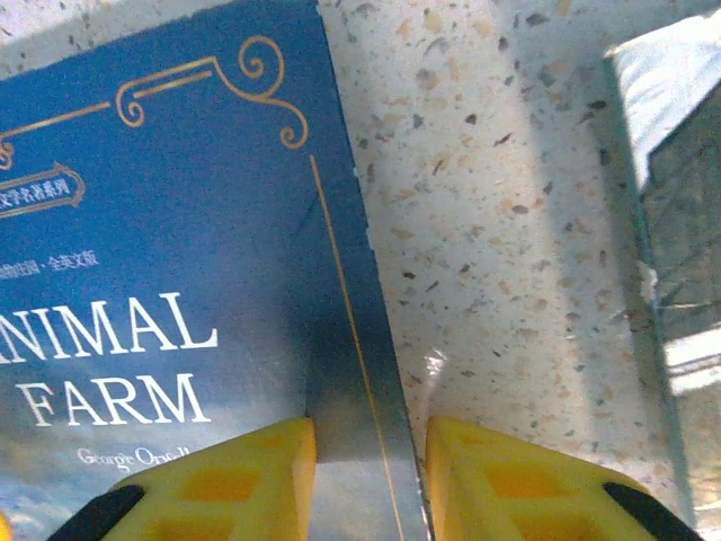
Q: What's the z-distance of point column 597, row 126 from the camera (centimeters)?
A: Its depth is about 6.8 centimeters.
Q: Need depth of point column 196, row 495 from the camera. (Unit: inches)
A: Around 2.7 inches.
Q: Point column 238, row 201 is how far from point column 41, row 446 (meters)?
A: Somewhere around 0.093 meters.
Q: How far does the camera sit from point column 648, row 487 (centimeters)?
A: Close to 8.9 centimeters.
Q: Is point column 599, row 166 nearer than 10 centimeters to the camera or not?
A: Yes.
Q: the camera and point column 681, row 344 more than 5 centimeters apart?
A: Yes.
